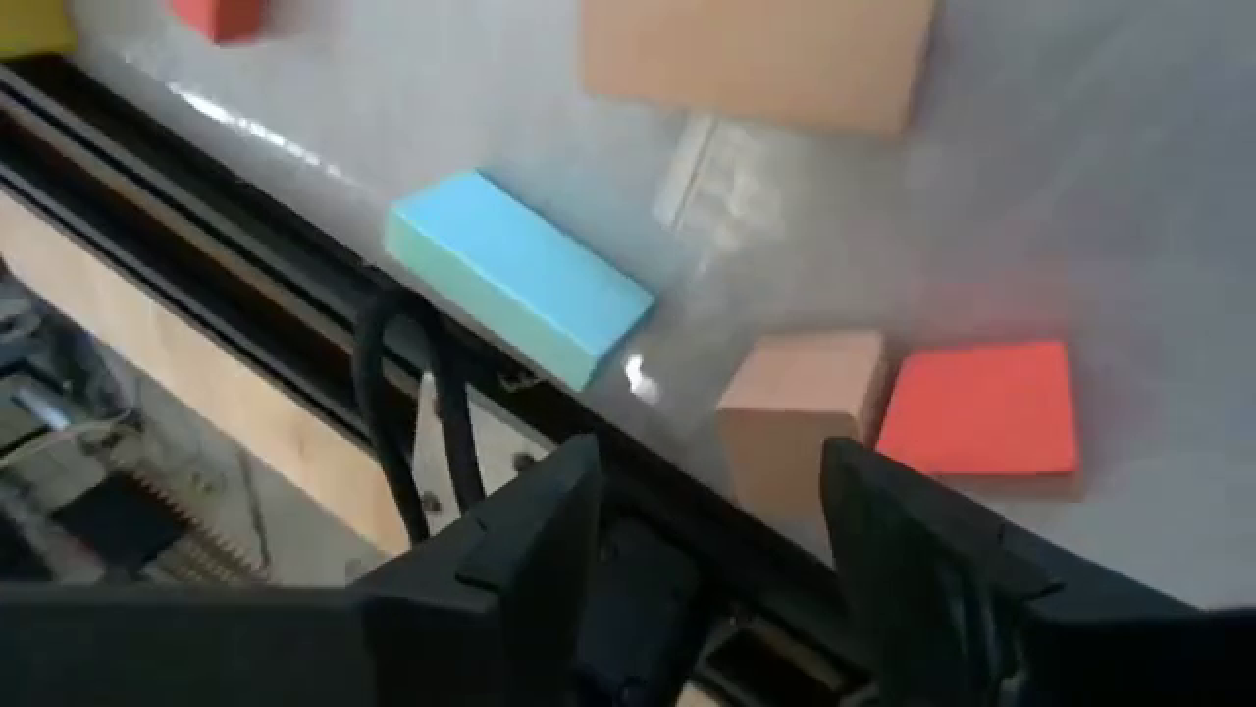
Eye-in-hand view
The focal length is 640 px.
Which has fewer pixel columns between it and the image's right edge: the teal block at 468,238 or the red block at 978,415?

the red block

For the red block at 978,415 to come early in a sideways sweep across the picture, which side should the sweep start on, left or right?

right

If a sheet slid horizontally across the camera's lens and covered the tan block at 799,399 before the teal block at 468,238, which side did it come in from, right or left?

right

